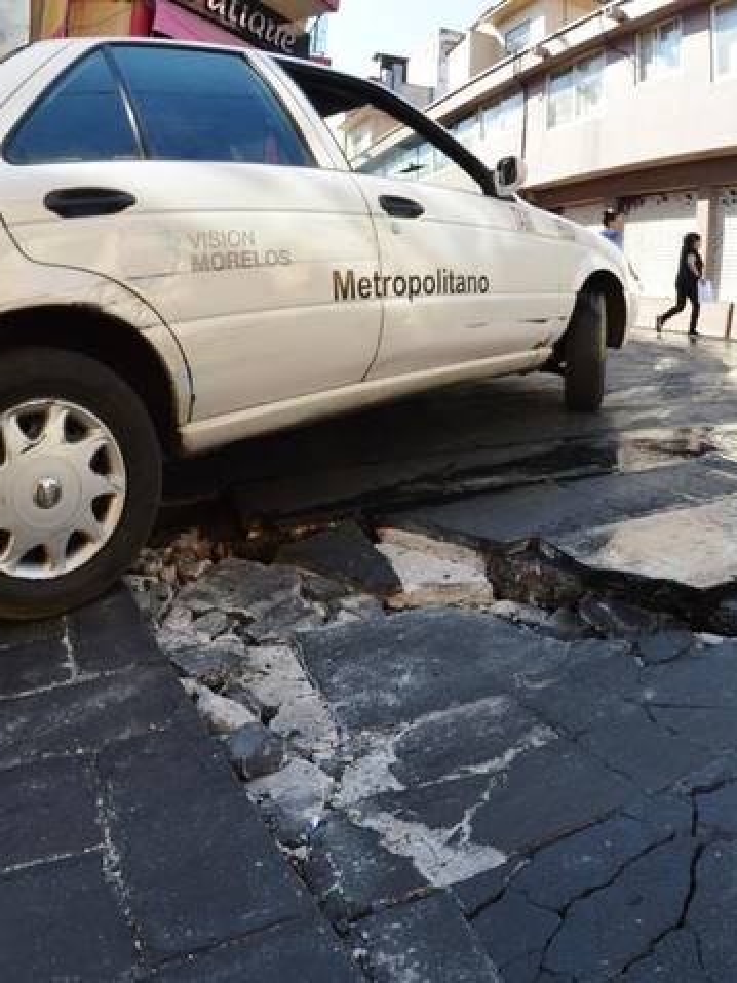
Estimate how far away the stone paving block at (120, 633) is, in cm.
224.6
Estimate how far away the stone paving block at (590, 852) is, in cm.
147.4
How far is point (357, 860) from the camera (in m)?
1.448
